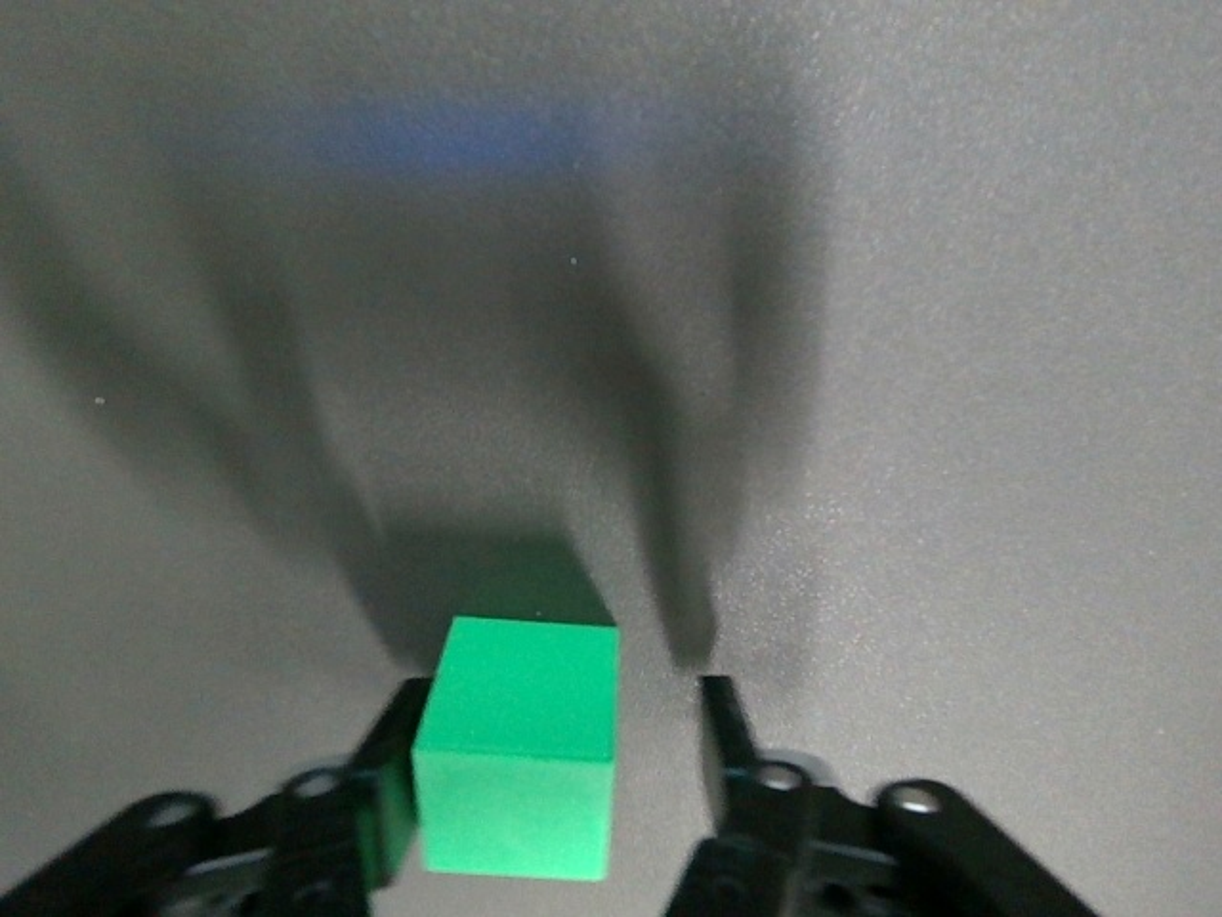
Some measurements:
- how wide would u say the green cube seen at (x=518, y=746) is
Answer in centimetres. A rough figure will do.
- 3 cm
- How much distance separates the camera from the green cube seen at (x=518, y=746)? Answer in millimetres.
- 123 mm
